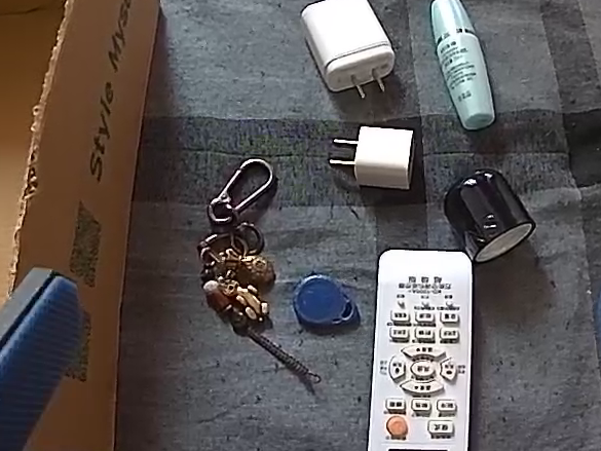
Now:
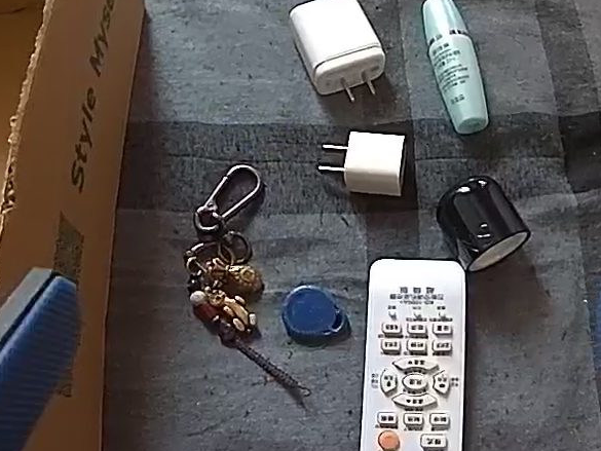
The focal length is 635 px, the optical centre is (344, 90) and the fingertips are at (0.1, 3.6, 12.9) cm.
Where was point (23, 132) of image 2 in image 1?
[45, 121]
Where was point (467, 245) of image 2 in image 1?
[474, 235]
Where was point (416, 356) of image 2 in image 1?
[423, 343]
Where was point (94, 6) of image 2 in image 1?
[112, 3]
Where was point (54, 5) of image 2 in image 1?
[75, 1]
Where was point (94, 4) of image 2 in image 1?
[112, 2]
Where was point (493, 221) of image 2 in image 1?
[499, 212]
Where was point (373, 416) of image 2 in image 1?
[381, 402]
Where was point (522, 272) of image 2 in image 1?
[527, 264]
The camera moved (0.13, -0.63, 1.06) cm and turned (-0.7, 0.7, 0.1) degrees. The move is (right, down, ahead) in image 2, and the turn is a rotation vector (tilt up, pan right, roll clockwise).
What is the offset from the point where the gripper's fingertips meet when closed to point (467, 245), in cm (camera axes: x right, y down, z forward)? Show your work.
In image 1: (474, 235)
Lens distortion: small
Corrected for the turn = (474, 235) rotated by (0.7, -0.7, -0.1) degrees = (466, 226)
Disparity in y = 226 - 245 = -19 px
Pixels from centre = 226 - 90 = 136 px
Depth = (focal length · move down - pixels from centre · move ahead) / disparity = (635 · (-0.63) - 136 · 1.06) / (-19) = (-400.05 - 144.16) / (-19) = -544.21 / (-19) = 28.6 cm
Right of the camera ≈ 5.8 cm
Down from the camera ≈ 7.2 cm
Offset = (right, down, depth) - fingertips = (5.8, 7.2, 28.6) - (0.1, 3.6, 12.9) = (5.7, 3.6, 15.7) cm
Between the fingers? no
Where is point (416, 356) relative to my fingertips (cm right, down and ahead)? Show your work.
In image 1: (423, 343)
Lens distortion: too large to triangulate
Estimated depth ≈ 27.7 cm
Right of the camera ≈ 3.4 cm
Down from the camera ≈ 12.4 cm
Offset = (right, down, depth) - fingertips = (3.4, 12.4, 27.7) - (0.1, 3.6, 12.9) = (3.3, 8.8, 14.8) cm
Between the fingers? no
